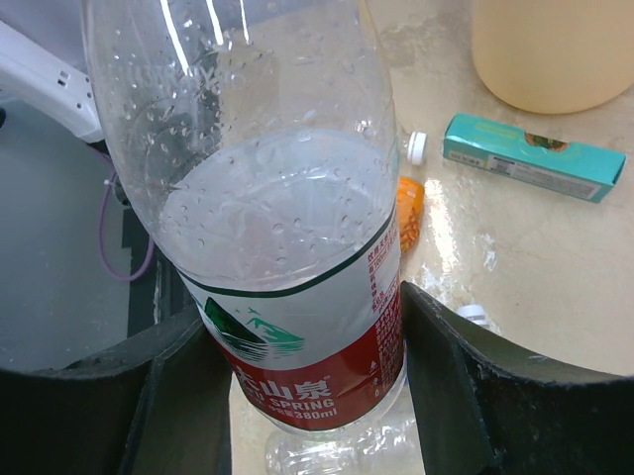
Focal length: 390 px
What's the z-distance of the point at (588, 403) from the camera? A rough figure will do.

5 centimeters

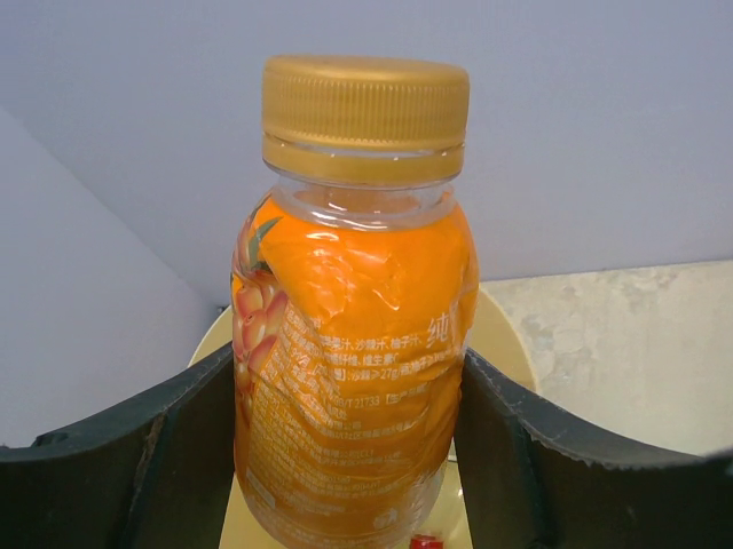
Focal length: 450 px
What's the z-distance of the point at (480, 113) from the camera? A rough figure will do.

36 centimeters

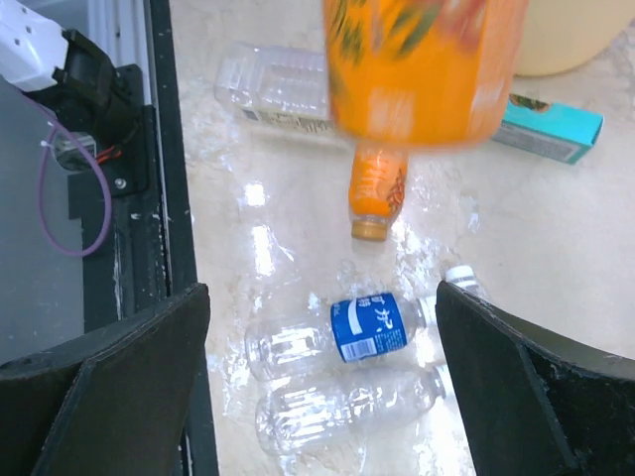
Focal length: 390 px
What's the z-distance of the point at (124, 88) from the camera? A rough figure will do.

54 centimeters

